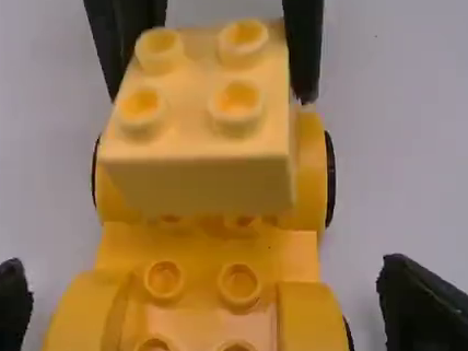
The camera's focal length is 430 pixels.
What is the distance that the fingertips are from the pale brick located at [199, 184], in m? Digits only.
0.026
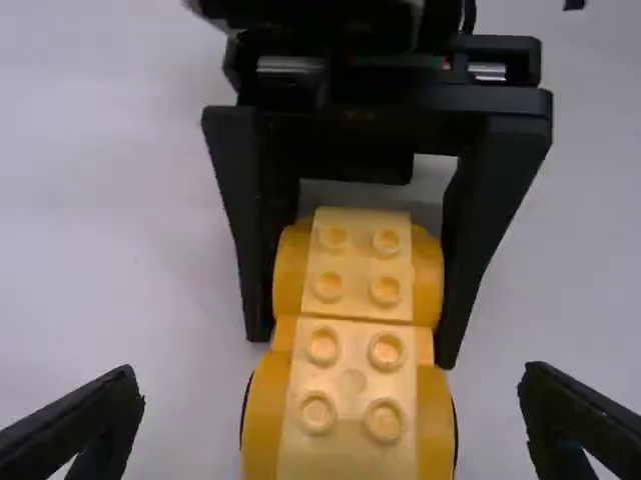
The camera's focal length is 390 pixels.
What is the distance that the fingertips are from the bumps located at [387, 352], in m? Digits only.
0.021
